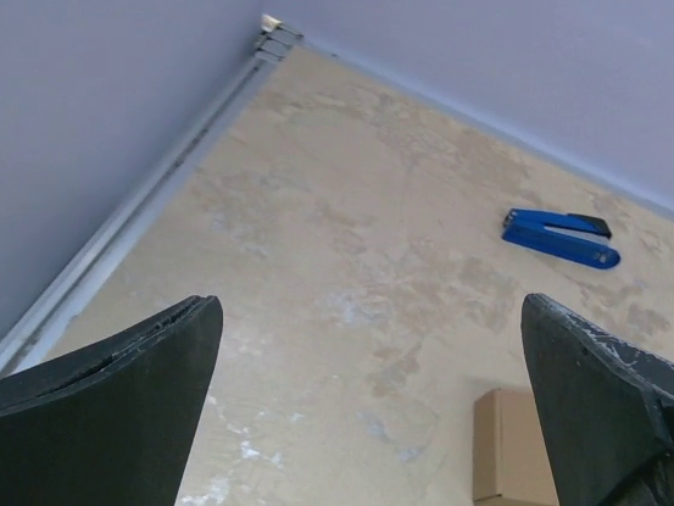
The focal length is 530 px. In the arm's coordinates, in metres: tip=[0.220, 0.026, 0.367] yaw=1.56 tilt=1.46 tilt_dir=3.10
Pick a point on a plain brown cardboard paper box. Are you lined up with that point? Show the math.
Plain brown cardboard paper box: pixel (512, 481)
Going straight down, the gripper lands at: (266, 497)
Error right in the image ≈ 0.204 m
Error up in the image ≈ 0.015 m
Image right, in the arm's axes = (cos(yaw), sin(yaw)) = (cos(1.56), sin(1.56)) = (0.011, 1.000)
Image up, in the arm's axes = (-sin(yaw), cos(yaw)) = (-1.000, 0.011)
Move = error right × image right + error up × image up = 0.204 × (0.011, 1.000) + 0.015 × (-1.000, 0.011) = (-0.013, 0.204) m
Target = tip + move = (0.220, 0.026) + (-0.013, 0.204) = (0.207, 0.230) m
Length of the move = √((-0.013)² + 0.204²) = 0.204 m
Lined up (within 0.02 m)? 0.204 ≥ 0.02, so no
